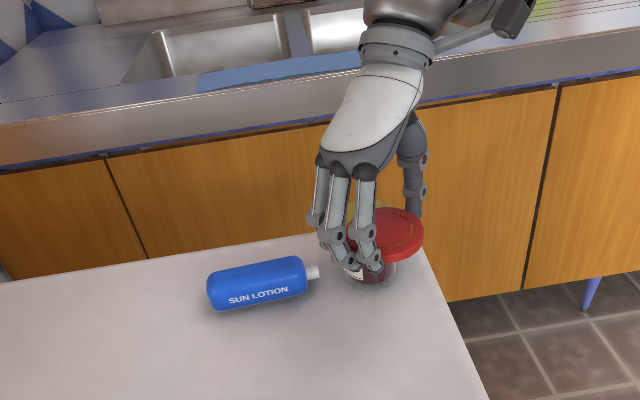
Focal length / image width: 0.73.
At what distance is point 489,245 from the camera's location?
3.732 feet

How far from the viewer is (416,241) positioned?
1.385ft

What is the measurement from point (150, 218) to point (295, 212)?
0.989 ft

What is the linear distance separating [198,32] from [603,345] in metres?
1.380

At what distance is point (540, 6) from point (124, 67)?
893 millimetres

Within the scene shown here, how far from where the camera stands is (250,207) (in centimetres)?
99.5

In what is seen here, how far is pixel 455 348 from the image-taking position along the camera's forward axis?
494 mm

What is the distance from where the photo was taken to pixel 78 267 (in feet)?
3.396

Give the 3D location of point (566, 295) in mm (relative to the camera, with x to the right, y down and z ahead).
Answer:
(757, 293, 1454)

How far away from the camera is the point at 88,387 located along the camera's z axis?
0.507m

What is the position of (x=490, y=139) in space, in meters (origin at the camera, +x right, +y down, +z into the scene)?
(0.348, -0.124, 0.966)

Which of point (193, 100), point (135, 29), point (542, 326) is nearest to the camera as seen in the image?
point (193, 100)

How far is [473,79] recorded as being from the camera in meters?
0.873

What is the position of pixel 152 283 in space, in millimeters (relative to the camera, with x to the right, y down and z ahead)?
(-222, 111, 627)

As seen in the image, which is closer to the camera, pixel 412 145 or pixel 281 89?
pixel 412 145

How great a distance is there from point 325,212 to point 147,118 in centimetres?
57.6

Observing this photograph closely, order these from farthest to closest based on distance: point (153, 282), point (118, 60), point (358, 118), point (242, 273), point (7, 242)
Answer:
point (118, 60) > point (7, 242) > point (153, 282) > point (242, 273) > point (358, 118)

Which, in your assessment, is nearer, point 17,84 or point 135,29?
point 17,84

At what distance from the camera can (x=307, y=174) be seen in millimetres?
964

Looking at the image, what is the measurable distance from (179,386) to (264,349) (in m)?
0.095

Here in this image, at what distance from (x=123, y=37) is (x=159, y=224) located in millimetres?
531

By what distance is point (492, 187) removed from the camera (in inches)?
40.84
